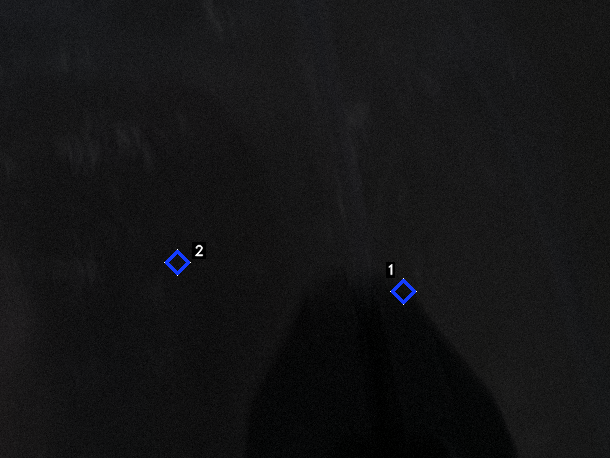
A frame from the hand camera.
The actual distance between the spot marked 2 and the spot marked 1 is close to 5.5 centimetres.
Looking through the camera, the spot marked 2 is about 12.0 centimetres away.
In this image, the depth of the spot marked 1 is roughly 8.7 centimetres.
